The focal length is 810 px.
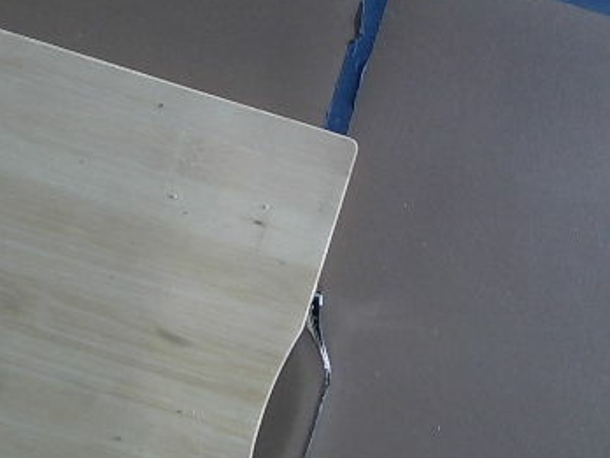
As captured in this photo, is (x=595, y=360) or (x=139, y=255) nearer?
(x=139, y=255)

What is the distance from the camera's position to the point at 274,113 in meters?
0.338

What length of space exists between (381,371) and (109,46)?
0.178 m

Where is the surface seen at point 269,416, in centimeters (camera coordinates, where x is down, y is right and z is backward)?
(8.0, -1.5, -34.8)

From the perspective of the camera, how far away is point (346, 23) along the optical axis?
0.337m

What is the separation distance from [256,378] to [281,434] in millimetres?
31

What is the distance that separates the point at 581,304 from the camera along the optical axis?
0.352 metres

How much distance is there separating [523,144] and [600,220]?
0.046 metres

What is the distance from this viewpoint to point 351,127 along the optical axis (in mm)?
340

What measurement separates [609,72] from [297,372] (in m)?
0.183

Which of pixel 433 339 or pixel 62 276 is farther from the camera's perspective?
pixel 433 339

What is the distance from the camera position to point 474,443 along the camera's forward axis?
0.355 m

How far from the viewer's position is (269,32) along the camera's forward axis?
0.335m

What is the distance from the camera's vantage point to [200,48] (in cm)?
33.4

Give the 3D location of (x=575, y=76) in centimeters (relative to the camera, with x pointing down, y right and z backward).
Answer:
(-6.4, 11.4, -34.3)

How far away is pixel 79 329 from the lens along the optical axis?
1.082 ft

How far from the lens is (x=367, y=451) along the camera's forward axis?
1.156 ft

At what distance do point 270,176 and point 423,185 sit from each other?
6.5cm

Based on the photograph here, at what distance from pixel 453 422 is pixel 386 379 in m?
0.034

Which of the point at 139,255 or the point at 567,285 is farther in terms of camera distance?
the point at 567,285

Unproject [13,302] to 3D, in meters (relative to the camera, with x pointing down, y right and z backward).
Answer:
(0.030, -0.119, -0.328)
